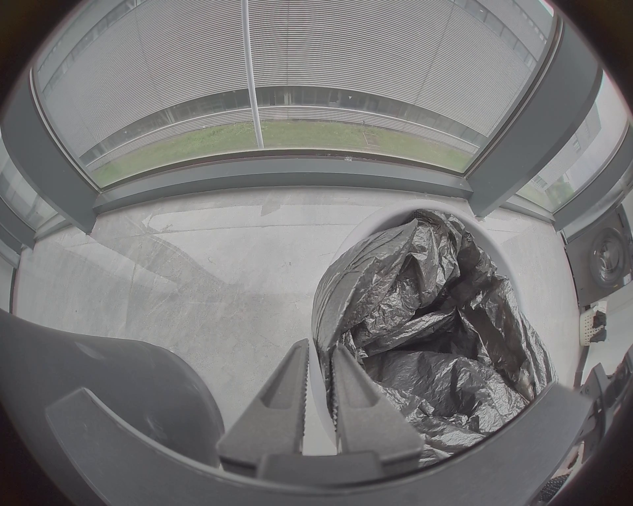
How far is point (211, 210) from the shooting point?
0.38m

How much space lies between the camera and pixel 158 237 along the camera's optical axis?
0.34m

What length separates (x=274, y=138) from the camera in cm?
37.5

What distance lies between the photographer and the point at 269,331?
0.29m

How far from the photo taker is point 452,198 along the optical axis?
473mm

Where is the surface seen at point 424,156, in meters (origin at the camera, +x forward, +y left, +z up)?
(0.426, -0.328, 0.296)

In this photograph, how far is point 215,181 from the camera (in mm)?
373

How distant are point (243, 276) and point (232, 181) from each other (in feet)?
0.79

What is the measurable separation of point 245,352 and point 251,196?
13.67 inches

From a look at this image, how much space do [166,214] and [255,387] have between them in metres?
0.47

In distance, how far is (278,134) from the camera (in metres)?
0.37

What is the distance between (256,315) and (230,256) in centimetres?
13.5

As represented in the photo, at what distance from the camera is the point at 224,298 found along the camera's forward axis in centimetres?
30.5

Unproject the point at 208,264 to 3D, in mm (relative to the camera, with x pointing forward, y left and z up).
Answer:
(327, 229, -22)

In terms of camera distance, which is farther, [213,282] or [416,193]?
[416,193]

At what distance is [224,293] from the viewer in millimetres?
309

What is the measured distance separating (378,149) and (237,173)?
0.38 metres

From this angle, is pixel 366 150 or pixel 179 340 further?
pixel 366 150

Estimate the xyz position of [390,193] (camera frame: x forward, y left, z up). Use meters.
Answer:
(0.441, -0.207, 0.166)

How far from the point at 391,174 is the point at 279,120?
0.32m
